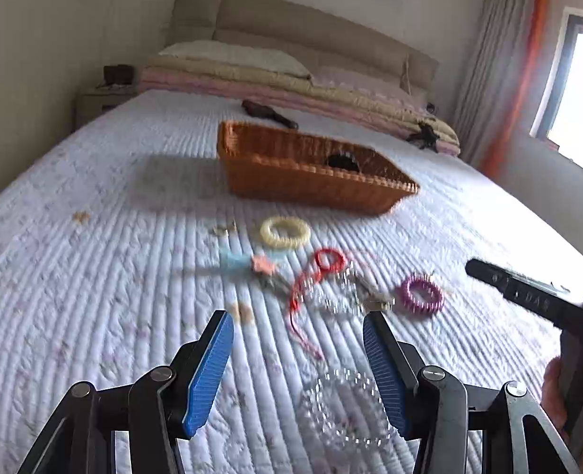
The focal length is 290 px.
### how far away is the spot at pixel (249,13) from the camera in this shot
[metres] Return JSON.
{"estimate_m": 1.381}

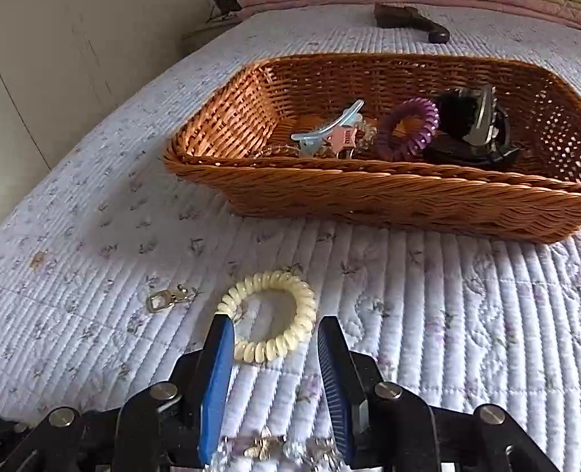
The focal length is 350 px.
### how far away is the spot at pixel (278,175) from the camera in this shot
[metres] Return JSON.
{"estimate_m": 0.169}

